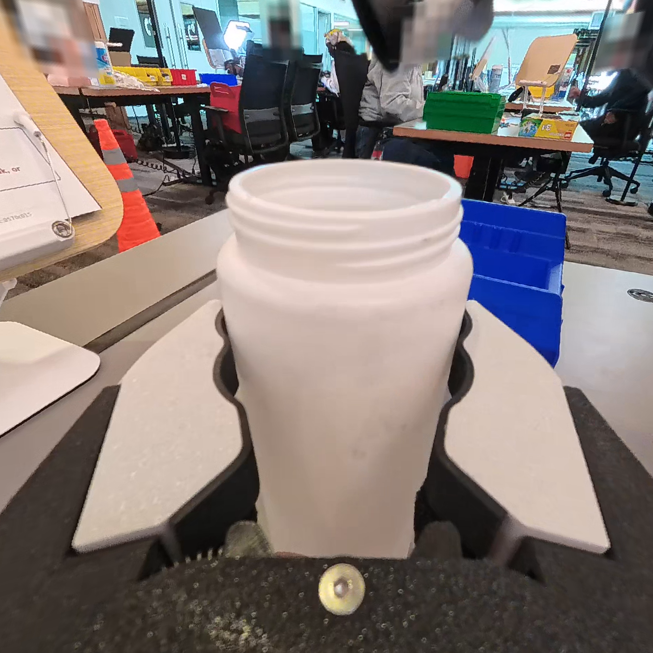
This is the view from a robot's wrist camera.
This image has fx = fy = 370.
Tell me the distance from the viewpoint to pixel x=6, y=133. Answer in centimeters.
About 27.1cm.

Along the viewing direction, how far away is pixel x=92, y=205 (centimeters)?
About 30.0cm.

Please compare pixel x=461, y=63 and pixel x=461, y=460 and say which is nearer to the camera.
Pixel x=461, y=460.

Estimate the distance that separates pixel x=461, y=460 and pixel x=365, y=371. Answer in centimeters.
About 3.0cm.

What's the z-distance of pixel x=371, y=63 from the camera (centimeters)?
About 191.1cm.

Estimate the camera's range to pixel x=437, y=160. Answer in centimeters.
About 191.4cm.

Give the depth of pixel x=365, y=371 relative to the camera. Answer in centimeters.
About 8.9cm.

